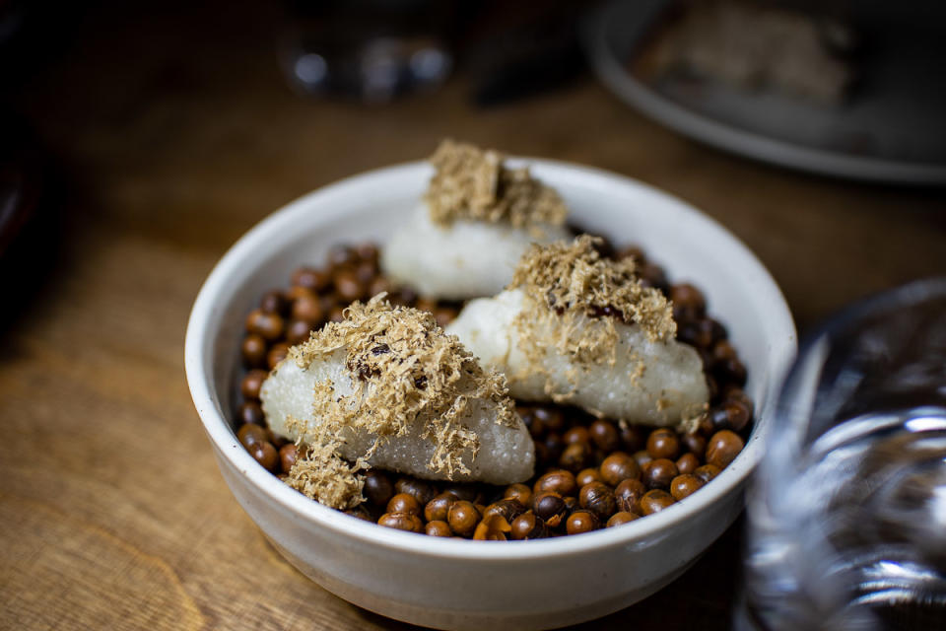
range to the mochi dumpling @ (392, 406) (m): 0.27
